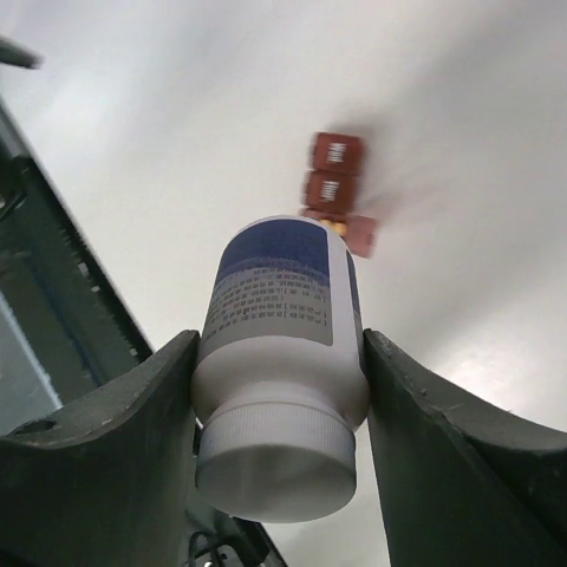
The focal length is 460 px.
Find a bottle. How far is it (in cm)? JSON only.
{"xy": [278, 386], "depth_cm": 10.8}
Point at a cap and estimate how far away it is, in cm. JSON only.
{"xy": [275, 463], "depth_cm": 10.2}
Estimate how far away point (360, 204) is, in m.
0.365
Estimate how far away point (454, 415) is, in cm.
7.9
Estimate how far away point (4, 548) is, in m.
0.051
